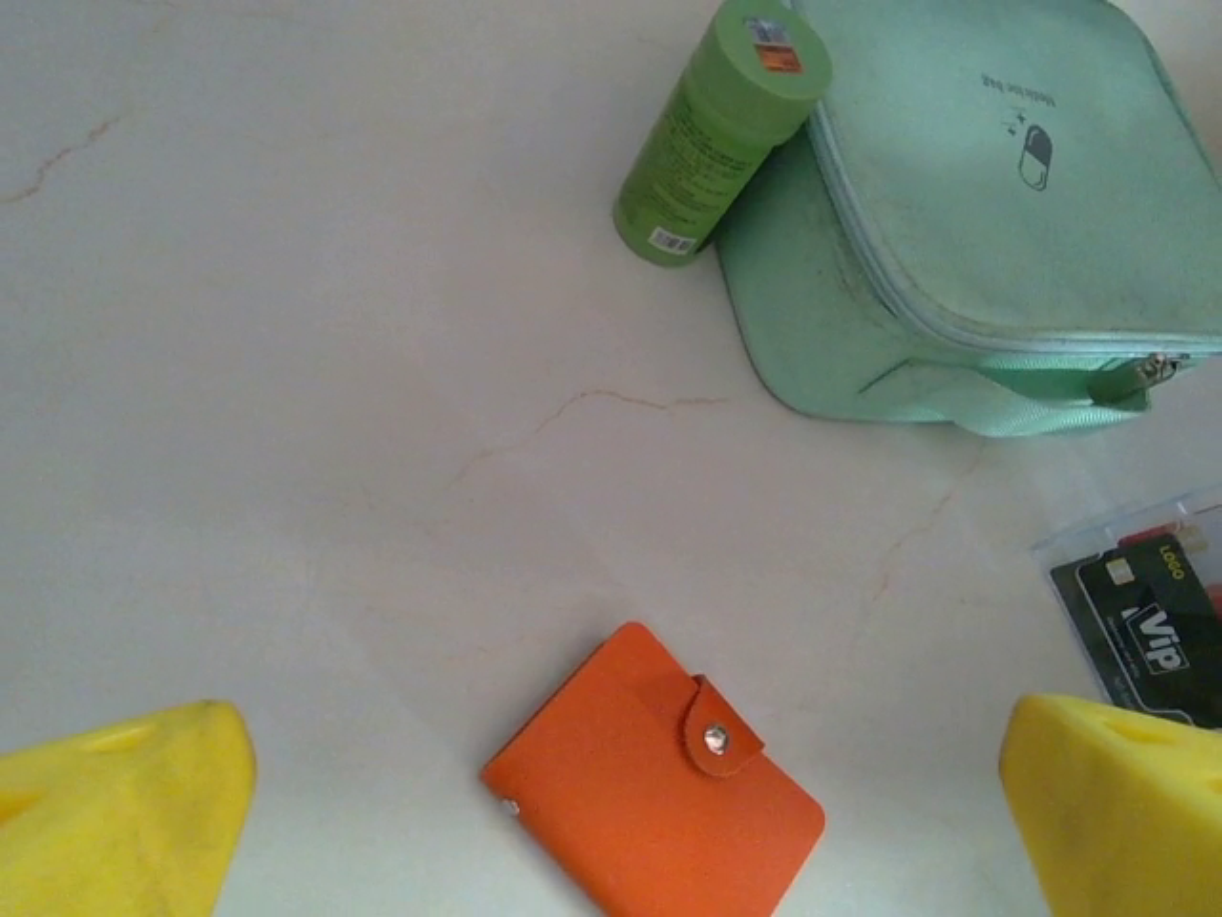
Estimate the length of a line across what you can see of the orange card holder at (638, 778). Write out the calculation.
Physical span: about 7.6 cm
Edges: (581, 884), (743, 722)
Apparent span = sqrt((743 - 581)^2 + (884 - 722)^2) = 229 px
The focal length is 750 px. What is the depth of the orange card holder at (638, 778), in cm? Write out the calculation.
Depth = focal length * physical span / apparent span = 750 * 7.6 / 229 = 24.9 cm
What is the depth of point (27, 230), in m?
0.262
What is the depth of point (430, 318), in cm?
30.3
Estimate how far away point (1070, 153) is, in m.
0.357
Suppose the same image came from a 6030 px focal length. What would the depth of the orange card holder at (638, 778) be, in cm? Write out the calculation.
Depth = focal length * physical span / apparent span = 6030 * 7.6 / 229 = 200.1 cm
